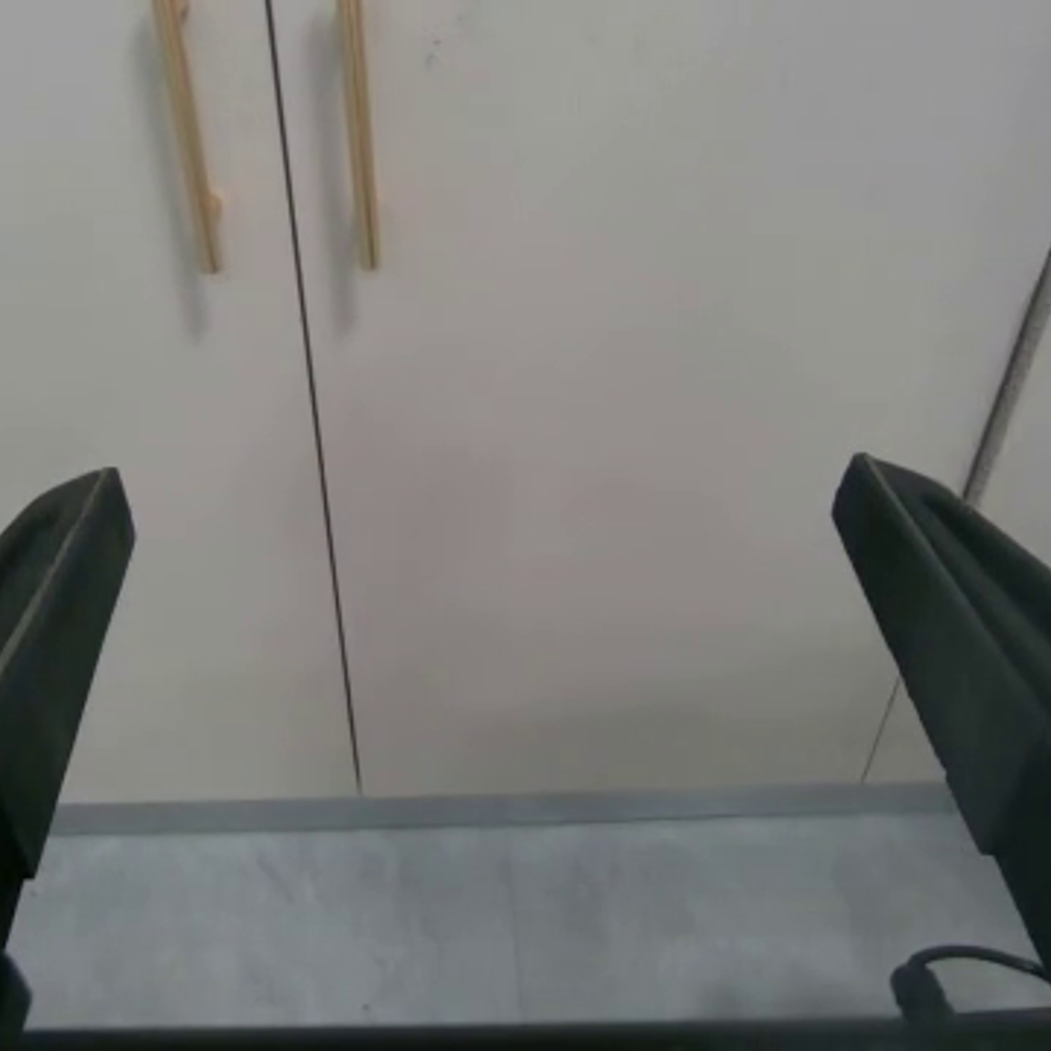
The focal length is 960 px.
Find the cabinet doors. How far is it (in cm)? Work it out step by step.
Pixel: (658, 380)
Edges: (319, 395), (991, 395)
Size in the image = 991 − 319 = 672 px
Actual size ≈ 38.9 cm
Distance from the camera = focal length × actual size ÷ size in the image = 960 × 38.9 ÷ 672 = 55.6 cm
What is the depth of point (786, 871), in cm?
79.7
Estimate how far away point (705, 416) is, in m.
0.556
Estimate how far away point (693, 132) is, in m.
0.461
